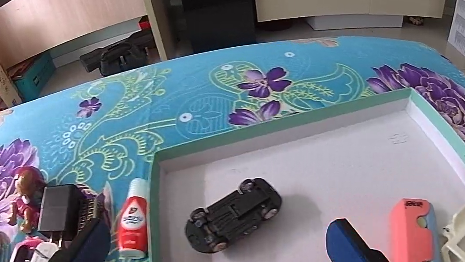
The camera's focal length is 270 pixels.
**Question:** So how long's the car at x=213, y=227?
**Answer:** around 7.5 cm

**Question:** How far into the scene is the red bottle at x=133, y=239, counting from the camera?
**Answer:** Looks like 20.1 cm.

